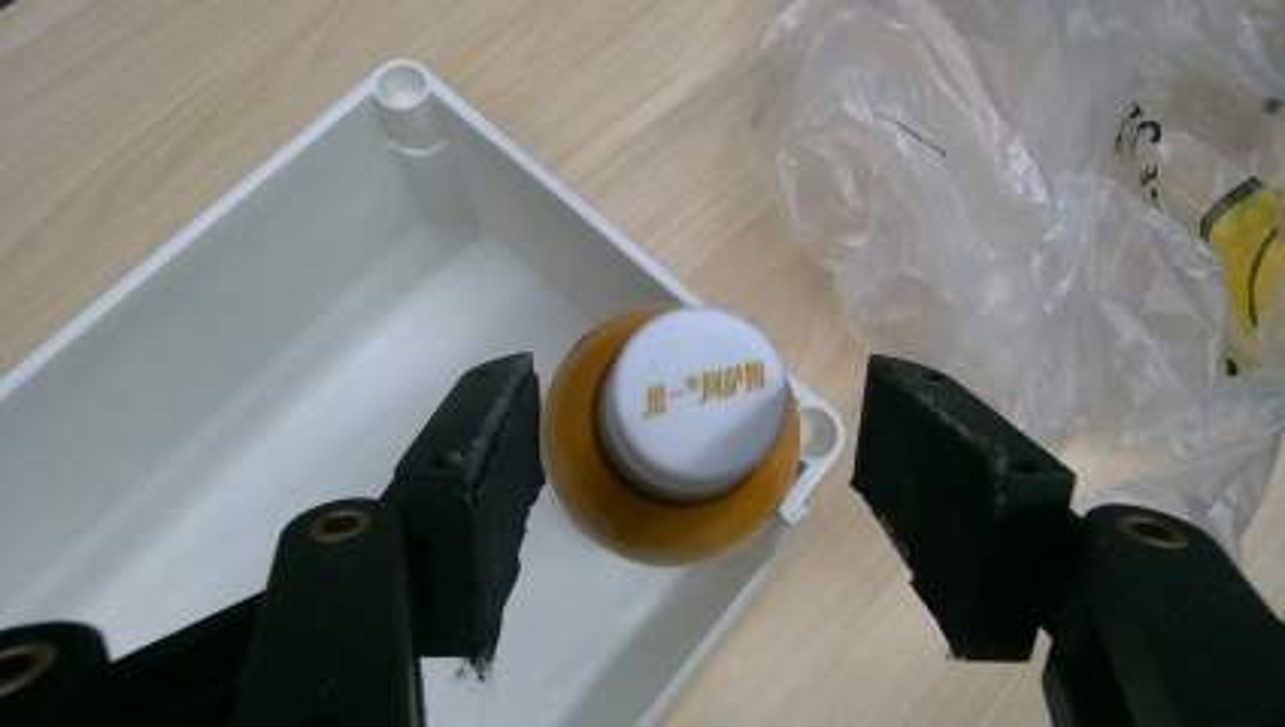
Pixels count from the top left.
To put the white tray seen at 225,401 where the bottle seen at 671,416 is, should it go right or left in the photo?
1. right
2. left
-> 1.
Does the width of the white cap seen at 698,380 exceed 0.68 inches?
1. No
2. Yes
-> 2.
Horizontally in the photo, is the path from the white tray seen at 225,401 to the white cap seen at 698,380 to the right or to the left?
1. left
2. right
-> 2.
